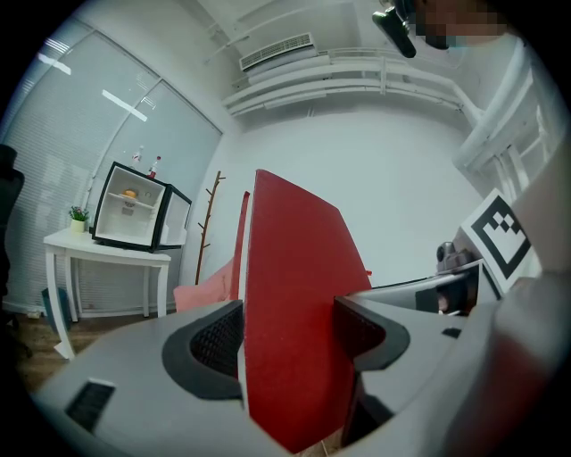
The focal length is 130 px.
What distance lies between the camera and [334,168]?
3.739 ft

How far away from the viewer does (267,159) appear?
4.851ft

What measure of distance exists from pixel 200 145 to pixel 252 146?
686mm

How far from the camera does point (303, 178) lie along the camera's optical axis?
1.233 metres

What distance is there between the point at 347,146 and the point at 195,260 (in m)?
2.064

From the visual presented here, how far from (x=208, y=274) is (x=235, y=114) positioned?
225.7cm

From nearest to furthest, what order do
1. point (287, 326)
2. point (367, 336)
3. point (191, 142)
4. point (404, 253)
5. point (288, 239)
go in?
1. point (367, 336)
2. point (287, 326)
3. point (288, 239)
4. point (404, 253)
5. point (191, 142)

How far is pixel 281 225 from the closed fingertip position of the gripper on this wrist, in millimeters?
62

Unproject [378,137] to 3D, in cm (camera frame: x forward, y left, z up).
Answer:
(102.7, -90.5, 92.7)

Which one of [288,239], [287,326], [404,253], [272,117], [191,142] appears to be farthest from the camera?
[272,117]

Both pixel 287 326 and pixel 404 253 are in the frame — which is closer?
pixel 287 326

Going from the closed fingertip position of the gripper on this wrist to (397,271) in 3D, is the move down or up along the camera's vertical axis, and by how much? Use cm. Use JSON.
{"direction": "down", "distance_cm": 24.8}

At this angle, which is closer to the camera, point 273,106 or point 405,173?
point 405,173

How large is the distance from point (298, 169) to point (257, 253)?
52.82 inches

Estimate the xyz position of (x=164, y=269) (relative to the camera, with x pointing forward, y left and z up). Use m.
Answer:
(0.693, 0.821, -0.261)

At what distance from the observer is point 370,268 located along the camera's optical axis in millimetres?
869

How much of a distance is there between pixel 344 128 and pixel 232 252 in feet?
5.927

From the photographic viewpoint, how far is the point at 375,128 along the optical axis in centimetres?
105.3

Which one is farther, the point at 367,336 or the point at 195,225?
the point at 195,225

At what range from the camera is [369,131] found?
3.517ft

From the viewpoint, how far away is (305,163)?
1.264 m

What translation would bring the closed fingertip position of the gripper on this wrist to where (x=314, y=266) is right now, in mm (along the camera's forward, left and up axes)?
(11, -17, 20)

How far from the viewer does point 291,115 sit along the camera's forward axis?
5.022 ft

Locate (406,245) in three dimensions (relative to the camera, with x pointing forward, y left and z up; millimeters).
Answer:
(796, -872, -117)

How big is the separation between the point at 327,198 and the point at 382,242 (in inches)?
21.94

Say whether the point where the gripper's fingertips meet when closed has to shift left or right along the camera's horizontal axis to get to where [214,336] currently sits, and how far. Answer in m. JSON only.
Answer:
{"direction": "left", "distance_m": 0.050}

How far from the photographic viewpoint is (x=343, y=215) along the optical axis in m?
1.029
